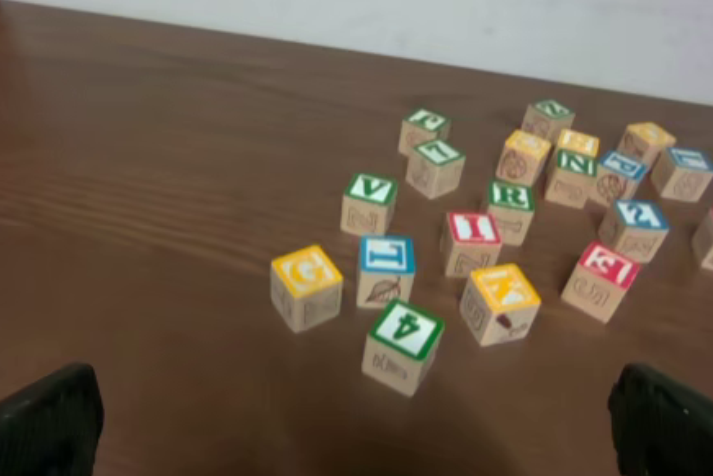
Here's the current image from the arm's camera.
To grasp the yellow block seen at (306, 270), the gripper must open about 29 millimeters.
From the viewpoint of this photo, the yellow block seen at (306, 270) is 287 millimeters away.
